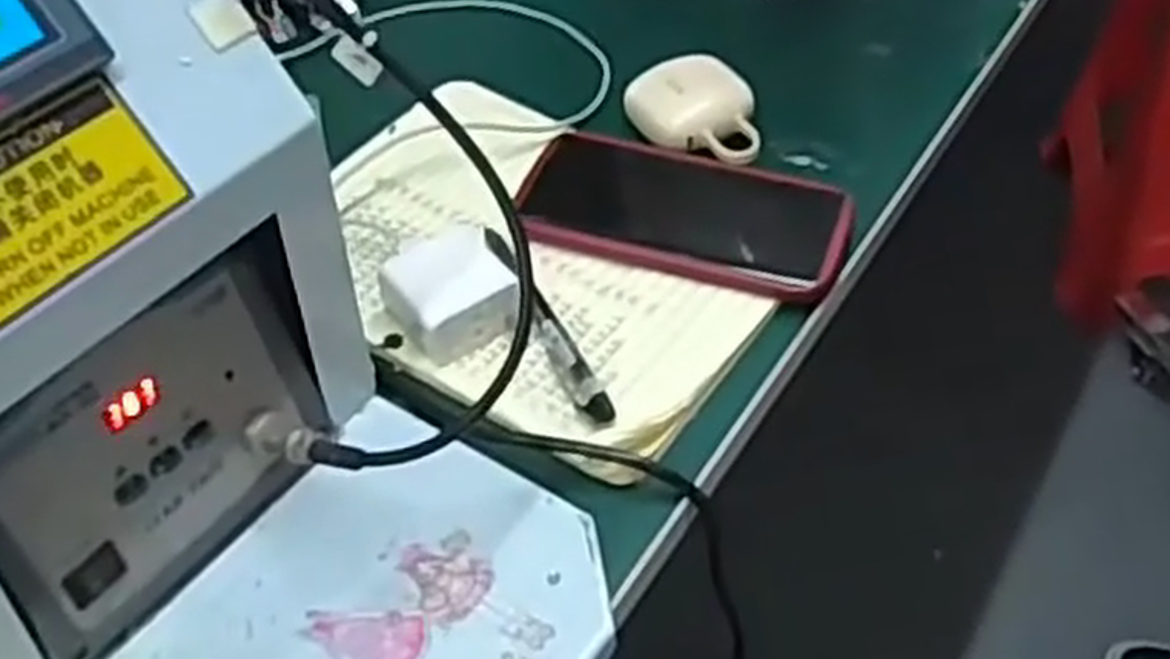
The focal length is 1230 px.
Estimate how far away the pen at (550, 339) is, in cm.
57.1
